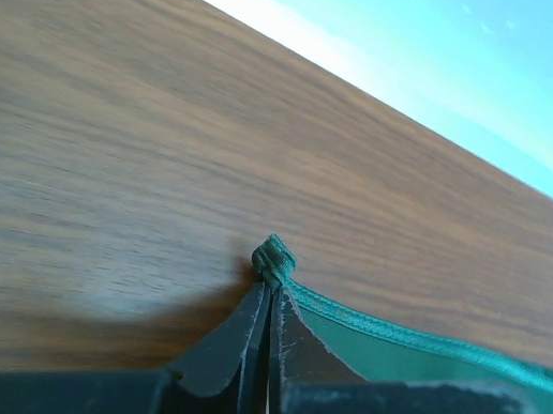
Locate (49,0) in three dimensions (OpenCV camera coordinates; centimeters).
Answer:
(-7.2, -6.6, 13.9)

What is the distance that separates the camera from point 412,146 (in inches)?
8.54

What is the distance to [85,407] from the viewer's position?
3.2cm

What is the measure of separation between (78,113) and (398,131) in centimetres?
14.7

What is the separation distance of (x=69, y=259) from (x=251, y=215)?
0.209 feet

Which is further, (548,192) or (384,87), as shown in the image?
(548,192)

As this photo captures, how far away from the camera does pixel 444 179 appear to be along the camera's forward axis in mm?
225

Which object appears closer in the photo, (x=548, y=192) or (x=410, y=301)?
(x=410, y=301)

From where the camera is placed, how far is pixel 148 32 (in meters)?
0.15

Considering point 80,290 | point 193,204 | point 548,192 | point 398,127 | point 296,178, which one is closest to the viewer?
point 80,290

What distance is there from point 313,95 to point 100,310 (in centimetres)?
12.4

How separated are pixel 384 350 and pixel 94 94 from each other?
14.9 centimetres

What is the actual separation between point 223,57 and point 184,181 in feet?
0.18

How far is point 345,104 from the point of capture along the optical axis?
0.20 m

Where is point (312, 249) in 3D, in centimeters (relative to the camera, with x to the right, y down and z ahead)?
(1.5, 1.8, 17.1)

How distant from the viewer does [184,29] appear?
0.16 meters

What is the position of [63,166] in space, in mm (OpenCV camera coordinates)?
(-65, -12, 131)

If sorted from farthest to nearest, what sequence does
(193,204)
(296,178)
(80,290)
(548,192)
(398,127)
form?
1. (548,192)
2. (398,127)
3. (296,178)
4. (193,204)
5. (80,290)

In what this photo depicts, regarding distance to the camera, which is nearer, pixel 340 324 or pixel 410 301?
pixel 340 324

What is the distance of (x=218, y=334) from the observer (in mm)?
98

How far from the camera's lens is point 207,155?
6.14 inches

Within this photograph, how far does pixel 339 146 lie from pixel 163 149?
0.263ft

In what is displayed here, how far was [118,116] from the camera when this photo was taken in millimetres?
143
